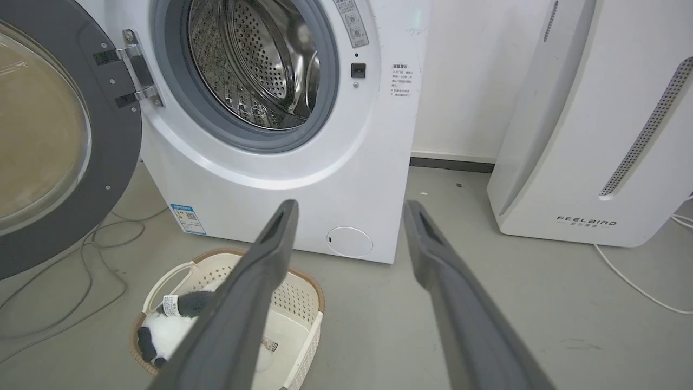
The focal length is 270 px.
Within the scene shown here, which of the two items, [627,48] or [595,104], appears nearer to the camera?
[627,48]

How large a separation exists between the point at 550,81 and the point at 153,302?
0.892 meters

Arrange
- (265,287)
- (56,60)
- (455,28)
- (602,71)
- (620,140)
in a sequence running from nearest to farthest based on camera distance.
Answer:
(265,287) → (56,60) → (602,71) → (620,140) → (455,28)

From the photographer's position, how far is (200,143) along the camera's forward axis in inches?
22.63

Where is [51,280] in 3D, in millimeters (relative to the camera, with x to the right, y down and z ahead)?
(-813, 244, 687)

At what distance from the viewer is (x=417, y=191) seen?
0.953m

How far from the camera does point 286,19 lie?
739 mm

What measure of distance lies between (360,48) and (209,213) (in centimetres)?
55.1

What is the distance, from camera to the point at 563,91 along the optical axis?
52.3 cm

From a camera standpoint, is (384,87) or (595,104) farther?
(595,104)

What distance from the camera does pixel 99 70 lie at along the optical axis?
16.73 inches

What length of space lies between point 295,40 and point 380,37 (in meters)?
0.498

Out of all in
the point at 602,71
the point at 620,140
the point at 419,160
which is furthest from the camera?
the point at 419,160

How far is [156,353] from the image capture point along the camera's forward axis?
394mm

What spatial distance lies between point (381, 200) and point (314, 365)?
35.5 centimetres

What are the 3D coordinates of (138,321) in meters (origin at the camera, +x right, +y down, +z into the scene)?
(-0.343, 0.213, 0.424)

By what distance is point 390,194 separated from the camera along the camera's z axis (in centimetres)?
53.2

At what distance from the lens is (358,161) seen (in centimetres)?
49.9

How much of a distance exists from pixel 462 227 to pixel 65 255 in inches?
46.78

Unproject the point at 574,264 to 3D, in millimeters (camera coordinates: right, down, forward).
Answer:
(604, 189, 682)

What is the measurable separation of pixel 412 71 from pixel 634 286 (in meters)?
0.774

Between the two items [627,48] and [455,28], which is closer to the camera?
[627,48]

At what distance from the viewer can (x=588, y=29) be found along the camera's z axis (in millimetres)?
444
